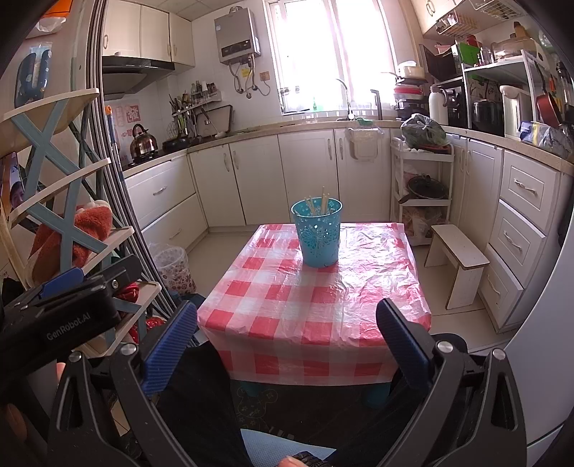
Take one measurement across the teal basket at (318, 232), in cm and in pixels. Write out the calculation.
Real span ≈ 10.5 cm
Edge pixels: (297, 234), (339, 232)
Span in the image = √((339 - 297)² + (234 - 232)²) = 42 px
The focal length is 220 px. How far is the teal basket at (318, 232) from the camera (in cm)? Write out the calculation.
Depth = focal length · real span / span in the image = 220 · 10.5 / 42 = 55.0 cm
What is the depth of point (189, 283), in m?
1.18
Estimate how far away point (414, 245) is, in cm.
123.8
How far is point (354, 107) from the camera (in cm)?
161.3
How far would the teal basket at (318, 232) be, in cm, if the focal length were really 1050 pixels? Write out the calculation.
Depth = focal length · real span / span in the image = 1050 · 10.5 / 42 = 262.5 cm
